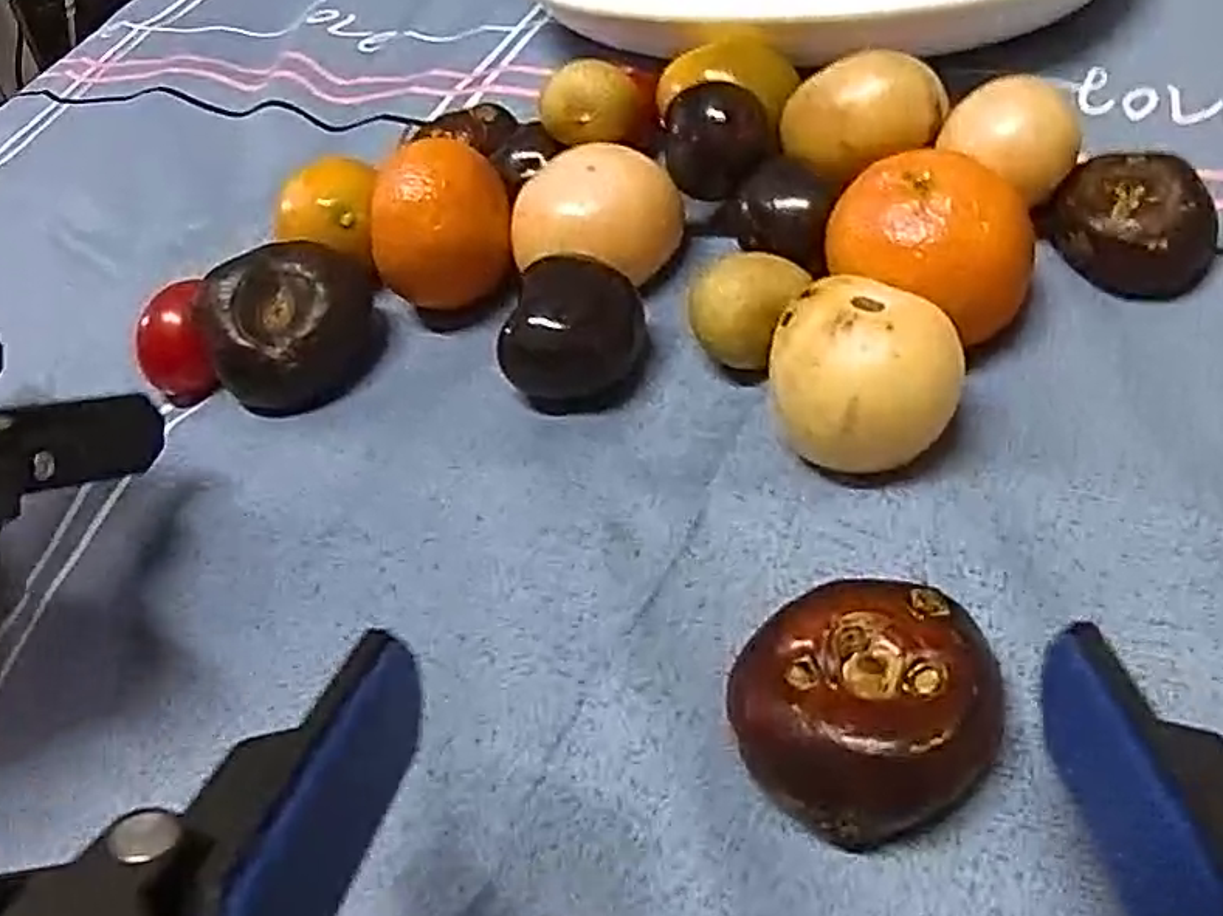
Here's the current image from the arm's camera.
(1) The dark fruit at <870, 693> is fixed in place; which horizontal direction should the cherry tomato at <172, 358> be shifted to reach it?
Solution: right
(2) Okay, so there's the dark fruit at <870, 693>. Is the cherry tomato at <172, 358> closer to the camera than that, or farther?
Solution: farther
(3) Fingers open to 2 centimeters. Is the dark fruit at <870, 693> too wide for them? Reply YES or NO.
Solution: YES
